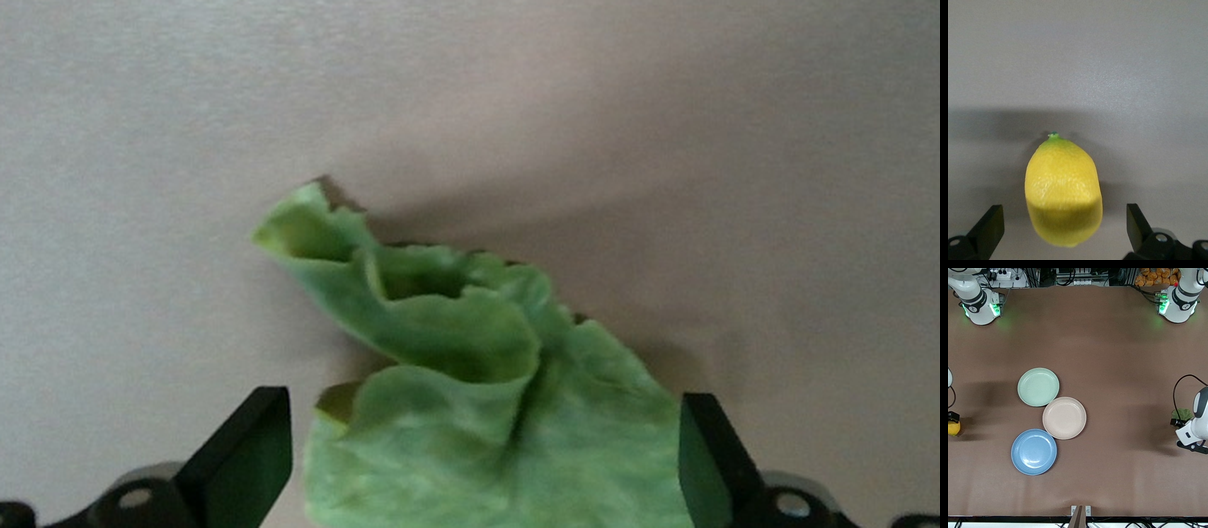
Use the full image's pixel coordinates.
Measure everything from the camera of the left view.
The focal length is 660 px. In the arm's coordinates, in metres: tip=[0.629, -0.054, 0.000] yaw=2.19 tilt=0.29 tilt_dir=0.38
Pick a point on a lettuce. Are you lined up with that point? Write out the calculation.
Lettuce: pixel (473, 424)
Where the gripper would land: (486, 425)
Gap right in the image ~ -0.001 m
Gap up in the image ~ 0.013 m
Image right, in the arm's axes = (cos(yaw), sin(yaw)) = (cos(2.19), sin(2.19)) = (-0.580, 0.814)
Image up, in the arm's axes = (-sin(yaw), cos(yaw)) = (-0.814, -0.580)
Move = gap right * image right + gap up * image up = -0.001 * (-0.580, 0.814) + 0.013 * (-0.814, -0.580) = (-0.010, -0.008) m
New position = tip + move = (0.629, -0.054) + (-0.010, -0.008) = (0.619, -0.062) m
Distance to move = sqrt((-0.010)**2 + (-0.008)**2) = 0.013 m
Lined up (within 0.02 m)? 0.013 < 0.02, so yes
